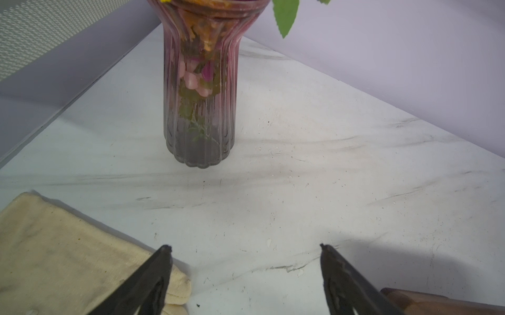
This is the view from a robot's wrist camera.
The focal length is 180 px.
<question>How far apart are the fingertips and the vase?
[A] 7.7 cm [B] 12.9 cm [C] 4.6 cm</question>
<answer>[B] 12.9 cm</answer>
<question>How far must the arm move sideways so the gripper is aligned with the beige glove at pixel [65, 264]?
[A] 19.2 cm to the right [B] 19.2 cm to the left</question>
<answer>[B] 19.2 cm to the left</answer>
<question>The beige glove at pixel [65, 264] is how far from the camera?
[A] 40.7 cm [B] 18.6 cm [C] 3.9 cm [D] 8.5 cm</question>
<answer>[B] 18.6 cm</answer>
